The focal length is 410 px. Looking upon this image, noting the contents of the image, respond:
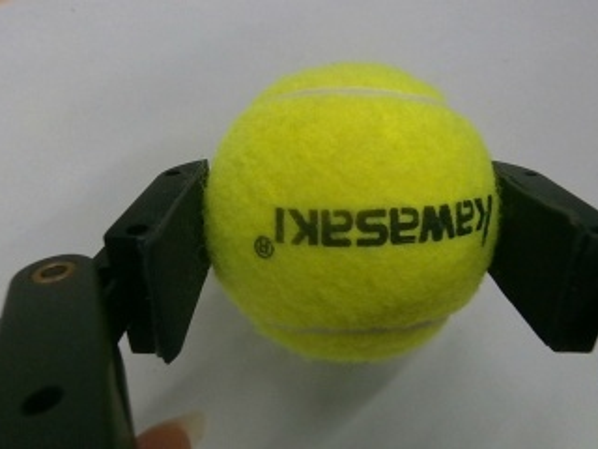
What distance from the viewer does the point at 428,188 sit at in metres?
0.062

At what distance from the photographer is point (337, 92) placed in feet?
0.222

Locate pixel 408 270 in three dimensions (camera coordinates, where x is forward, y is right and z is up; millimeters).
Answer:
(63, 17, -7)

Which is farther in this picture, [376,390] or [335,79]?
[376,390]

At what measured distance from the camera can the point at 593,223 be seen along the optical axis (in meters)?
0.070

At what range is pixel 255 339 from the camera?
0.126m

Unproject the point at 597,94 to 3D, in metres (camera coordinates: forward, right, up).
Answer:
(0.178, 0.137, 0.060)

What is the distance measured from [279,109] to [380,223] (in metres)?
0.026

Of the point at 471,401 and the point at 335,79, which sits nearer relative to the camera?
the point at 335,79

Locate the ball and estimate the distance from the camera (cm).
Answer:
(350, 208), 6.1 cm

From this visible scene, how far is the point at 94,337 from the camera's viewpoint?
0.058m

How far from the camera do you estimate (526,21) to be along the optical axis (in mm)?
192

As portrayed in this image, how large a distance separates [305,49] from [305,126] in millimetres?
122

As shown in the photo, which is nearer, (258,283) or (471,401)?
(258,283)

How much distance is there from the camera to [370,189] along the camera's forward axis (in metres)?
0.061

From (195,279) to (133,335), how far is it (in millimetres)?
17

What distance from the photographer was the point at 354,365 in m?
0.126
